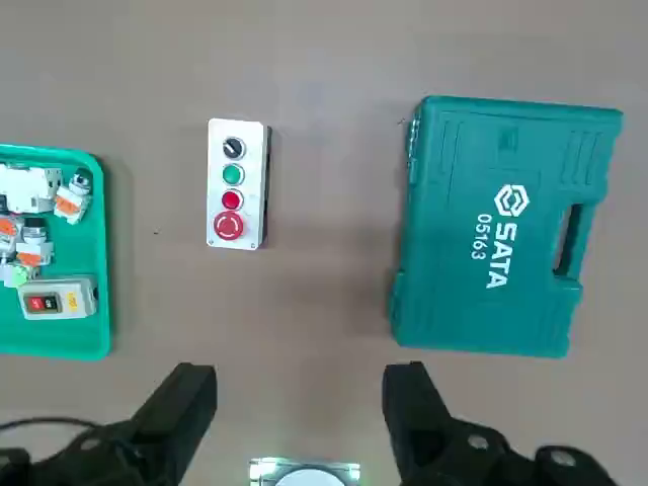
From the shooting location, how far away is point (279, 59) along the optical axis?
540 mm

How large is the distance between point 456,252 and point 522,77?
0.26 metres

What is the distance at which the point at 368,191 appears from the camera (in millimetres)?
581

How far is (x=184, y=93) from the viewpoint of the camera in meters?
0.56

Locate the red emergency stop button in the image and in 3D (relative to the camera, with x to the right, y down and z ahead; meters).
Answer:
(228, 226), at (-0.131, -0.028, 0.519)

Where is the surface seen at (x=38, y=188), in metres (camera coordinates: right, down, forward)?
(-0.417, -0.085, 0.561)

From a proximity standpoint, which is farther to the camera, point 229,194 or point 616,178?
point 616,178

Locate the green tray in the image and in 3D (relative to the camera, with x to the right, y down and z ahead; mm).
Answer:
[62, 349], at (-442, 171, 647)

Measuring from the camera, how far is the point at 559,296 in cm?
53.8

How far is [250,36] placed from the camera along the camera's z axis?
53.4cm

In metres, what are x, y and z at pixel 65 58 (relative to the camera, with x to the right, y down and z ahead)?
(-0.370, -0.268, 0.549)

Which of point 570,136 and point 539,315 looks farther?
point 539,315

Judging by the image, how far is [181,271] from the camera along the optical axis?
62.2cm

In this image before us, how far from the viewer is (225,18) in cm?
53.0

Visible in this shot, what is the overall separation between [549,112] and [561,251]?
202 millimetres

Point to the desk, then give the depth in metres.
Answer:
(314, 30), 0.530 metres

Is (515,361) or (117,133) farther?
(515,361)

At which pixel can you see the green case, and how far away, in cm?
[476,329], 55.1 cm

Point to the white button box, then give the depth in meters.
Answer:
[215, 181], 0.515 meters

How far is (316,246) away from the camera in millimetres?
604

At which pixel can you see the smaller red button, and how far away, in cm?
(232, 200), 51.4 cm

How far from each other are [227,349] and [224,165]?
315 mm

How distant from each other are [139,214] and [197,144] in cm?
14.5
